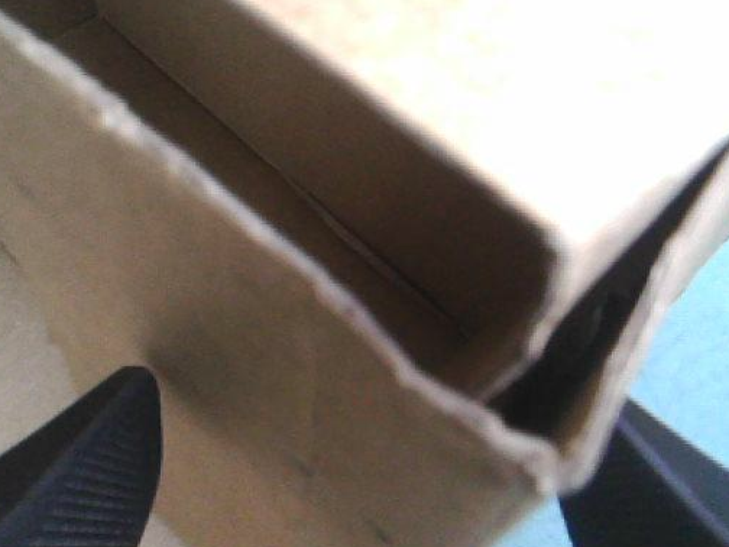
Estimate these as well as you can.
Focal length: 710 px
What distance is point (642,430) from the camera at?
100mm or so.

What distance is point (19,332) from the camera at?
250mm or so.

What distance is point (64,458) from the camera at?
88mm or so.

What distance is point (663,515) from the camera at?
88mm or so.

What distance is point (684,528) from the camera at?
83mm or so.

